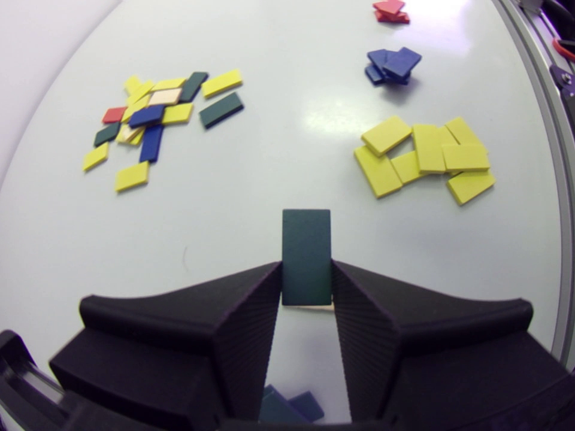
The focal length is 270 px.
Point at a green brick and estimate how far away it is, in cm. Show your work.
Position in the image: (306, 251)
Opposite edges: (307, 209), (307, 307)
Size in pixels = 307 - 209 = 98 px
True size ≈ 5.3 cm
Distance from the camera = focal length × true size / size in pixels = 270 × 5.3 / 98 = 14.6 cm
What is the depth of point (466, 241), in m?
0.173
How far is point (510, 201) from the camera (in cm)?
17.8
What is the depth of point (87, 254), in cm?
20.6
